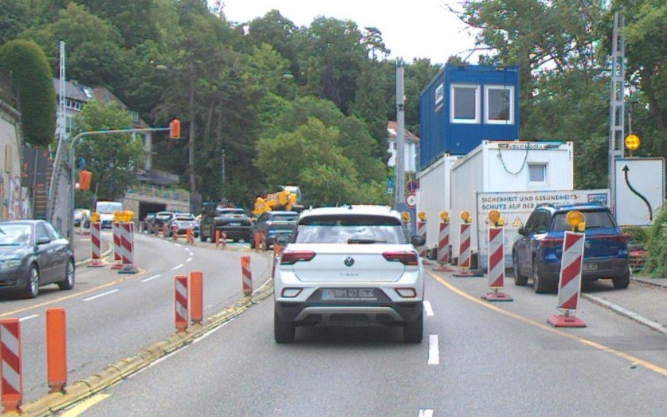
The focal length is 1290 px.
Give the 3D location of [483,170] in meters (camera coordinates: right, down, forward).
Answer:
(3.99, -0.99, 34.17)

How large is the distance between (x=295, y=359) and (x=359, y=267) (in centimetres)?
127

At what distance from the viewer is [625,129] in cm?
3574

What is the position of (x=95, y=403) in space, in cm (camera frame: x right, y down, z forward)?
(-192, 151, 1082)

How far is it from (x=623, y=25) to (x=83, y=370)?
2609 cm

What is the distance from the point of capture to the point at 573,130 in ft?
133

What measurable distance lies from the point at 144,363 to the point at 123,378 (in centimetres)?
100

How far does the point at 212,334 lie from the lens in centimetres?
1638

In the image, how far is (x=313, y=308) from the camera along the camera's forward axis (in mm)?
14346

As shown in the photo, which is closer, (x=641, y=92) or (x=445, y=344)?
(x=445, y=344)

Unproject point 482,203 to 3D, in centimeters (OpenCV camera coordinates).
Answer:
(369, -11, 3176)

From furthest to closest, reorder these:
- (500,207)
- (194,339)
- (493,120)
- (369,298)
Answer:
1. (493,120)
2. (500,207)
3. (194,339)
4. (369,298)

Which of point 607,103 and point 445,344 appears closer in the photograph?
point 445,344

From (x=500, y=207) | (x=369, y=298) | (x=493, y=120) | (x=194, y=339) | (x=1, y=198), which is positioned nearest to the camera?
(x=369, y=298)

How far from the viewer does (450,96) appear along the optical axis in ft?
136

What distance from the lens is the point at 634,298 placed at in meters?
21.5

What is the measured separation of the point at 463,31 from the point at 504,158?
67.2 ft

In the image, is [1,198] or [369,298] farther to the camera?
[1,198]

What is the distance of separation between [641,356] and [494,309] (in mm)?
6371

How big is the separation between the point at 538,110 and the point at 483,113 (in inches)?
235

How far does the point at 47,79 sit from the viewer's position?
57417 mm

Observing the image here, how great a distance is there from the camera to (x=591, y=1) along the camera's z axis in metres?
38.3

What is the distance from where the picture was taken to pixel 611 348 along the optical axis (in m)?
14.6
